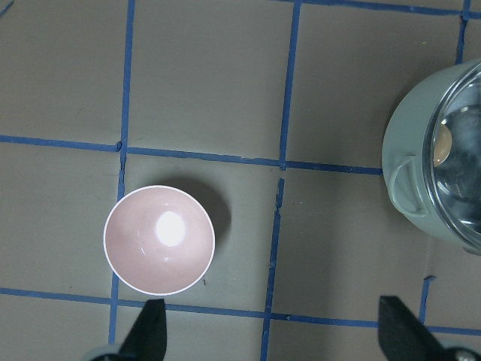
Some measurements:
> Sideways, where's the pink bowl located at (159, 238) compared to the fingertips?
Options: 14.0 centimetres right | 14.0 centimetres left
14.0 centimetres left
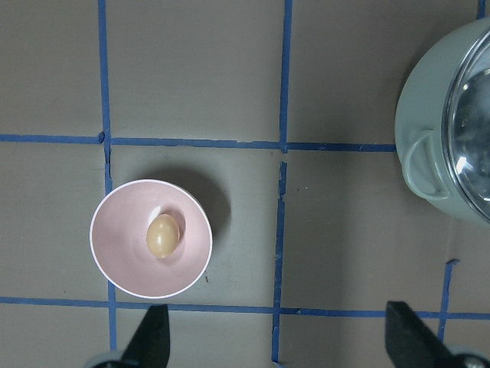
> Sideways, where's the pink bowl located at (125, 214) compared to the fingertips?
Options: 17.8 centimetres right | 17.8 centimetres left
17.8 centimetres left
